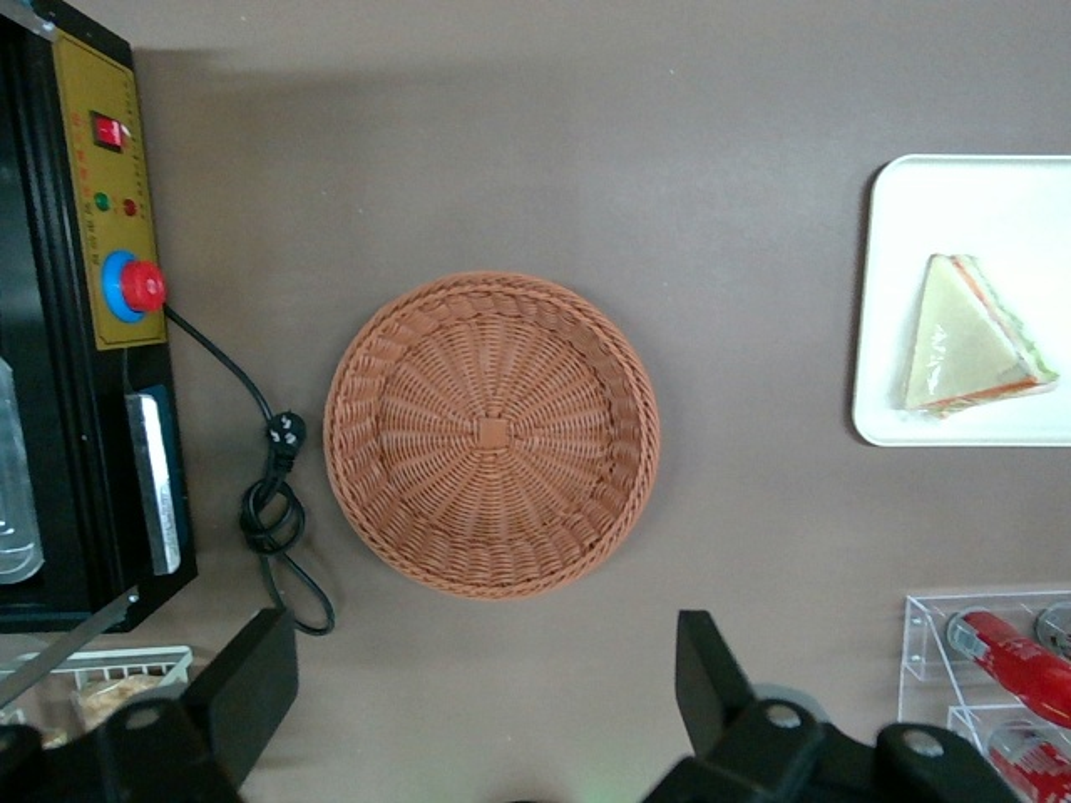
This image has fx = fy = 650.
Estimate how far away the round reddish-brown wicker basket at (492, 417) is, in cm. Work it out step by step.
Real size ≈ 28.9 cm
Edges: (325, 435), (658, 435)
Apparent size = 658 - 325 = 333 px
Distance from the camera = focal length * real size / apparent size = 650 * 28.9 / 333 = 56.4 cm
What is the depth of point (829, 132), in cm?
57.5
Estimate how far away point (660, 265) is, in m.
0.59
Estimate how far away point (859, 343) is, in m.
0.61
